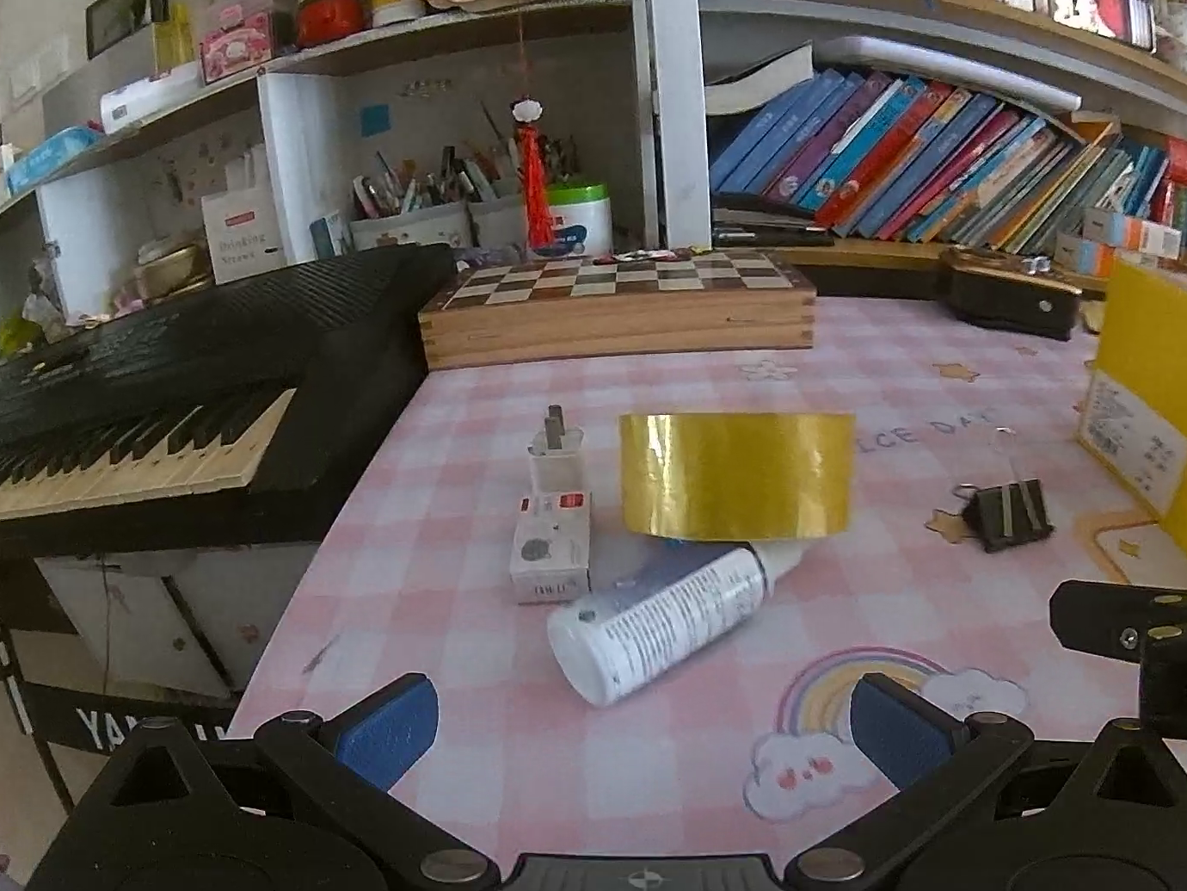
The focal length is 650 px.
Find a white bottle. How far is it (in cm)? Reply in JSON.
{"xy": [660, 621], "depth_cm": 19.7}
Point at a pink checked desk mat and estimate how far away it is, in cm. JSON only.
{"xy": [511, 402], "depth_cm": 39.9}
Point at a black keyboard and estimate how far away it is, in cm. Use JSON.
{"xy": [140, 409], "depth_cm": 40.8}
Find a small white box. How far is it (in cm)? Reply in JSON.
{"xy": [550, 548], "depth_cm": 25.0}
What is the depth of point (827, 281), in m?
0.586
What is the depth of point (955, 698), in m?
0.195
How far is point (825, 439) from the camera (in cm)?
21.9
